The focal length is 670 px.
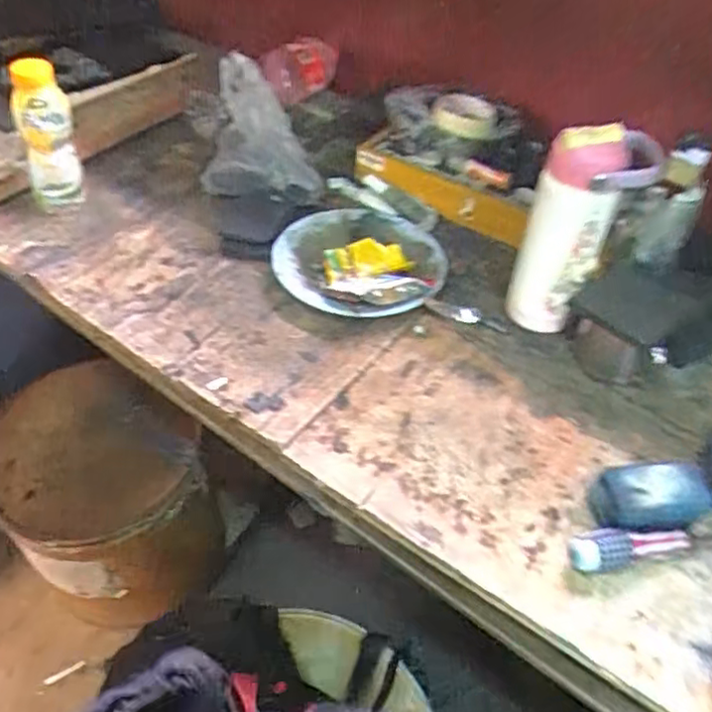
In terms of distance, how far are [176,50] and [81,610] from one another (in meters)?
1.087

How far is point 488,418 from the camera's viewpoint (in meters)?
0.657

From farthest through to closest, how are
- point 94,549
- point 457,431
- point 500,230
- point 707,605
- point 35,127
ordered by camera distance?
point 94,549, point 500,230, point 35,127, point 457,431, point 707,605

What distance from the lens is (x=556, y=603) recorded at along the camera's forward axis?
52.9 cm

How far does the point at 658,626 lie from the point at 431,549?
0.599 feet

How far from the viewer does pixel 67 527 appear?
40.43 inches

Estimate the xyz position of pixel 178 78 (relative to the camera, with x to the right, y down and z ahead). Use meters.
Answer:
(-0.299, -0.466, 1.120)

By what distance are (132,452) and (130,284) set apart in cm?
44.4

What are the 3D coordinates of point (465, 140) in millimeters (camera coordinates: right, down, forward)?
(143, -281, 869)

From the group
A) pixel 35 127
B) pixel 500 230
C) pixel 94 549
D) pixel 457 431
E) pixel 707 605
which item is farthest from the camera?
pixel 94 549

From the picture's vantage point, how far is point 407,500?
1.910 ft

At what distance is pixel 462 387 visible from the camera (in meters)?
0.684

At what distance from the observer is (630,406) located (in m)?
0.663

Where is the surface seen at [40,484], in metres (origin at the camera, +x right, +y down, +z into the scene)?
(-0.503, 0.205, 1.063)

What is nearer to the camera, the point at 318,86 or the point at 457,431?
the point at 457,431

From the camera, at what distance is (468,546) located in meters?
0.555

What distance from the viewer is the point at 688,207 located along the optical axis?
2.461ft

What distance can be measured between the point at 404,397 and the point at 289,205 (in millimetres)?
337

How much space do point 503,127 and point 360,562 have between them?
85.5 cm

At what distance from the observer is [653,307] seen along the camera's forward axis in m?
0.750

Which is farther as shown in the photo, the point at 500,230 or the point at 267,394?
the point at 500,230

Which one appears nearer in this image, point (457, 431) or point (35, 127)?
point (457, 431)

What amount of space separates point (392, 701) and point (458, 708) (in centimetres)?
47.9
